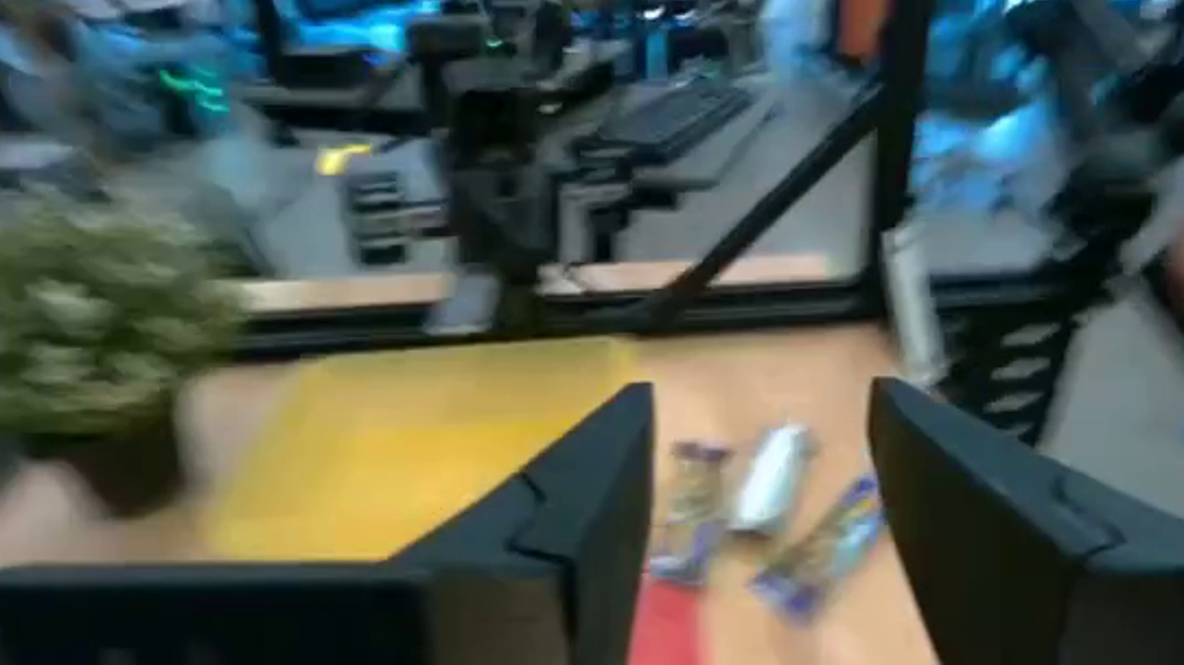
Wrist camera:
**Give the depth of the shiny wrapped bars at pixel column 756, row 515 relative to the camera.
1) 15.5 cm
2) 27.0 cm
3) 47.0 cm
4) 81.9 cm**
3) 47.0 cm

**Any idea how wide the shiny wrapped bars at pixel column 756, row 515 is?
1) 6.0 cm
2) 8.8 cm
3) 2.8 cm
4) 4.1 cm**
4) 4.1 cm

